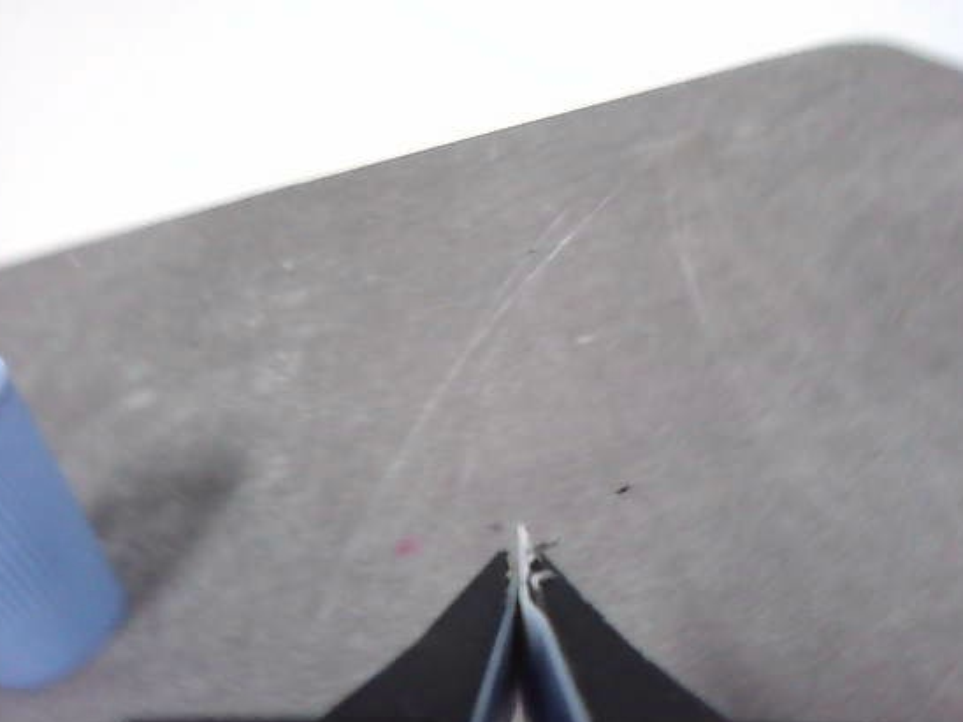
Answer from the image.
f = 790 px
**Question:** Should the arm shift up or down, in the image from its camera, to be aimed at the blue tumbler?
**Answer:** Down

**Question:** left/right distance from the fingertips to the blue tumbler
I need it in centimetres.
**Answer:** Left: 17.0 cm

**Question:** After going 20 cm forward, am I still short of the blue tumbler?
**Answer:** No

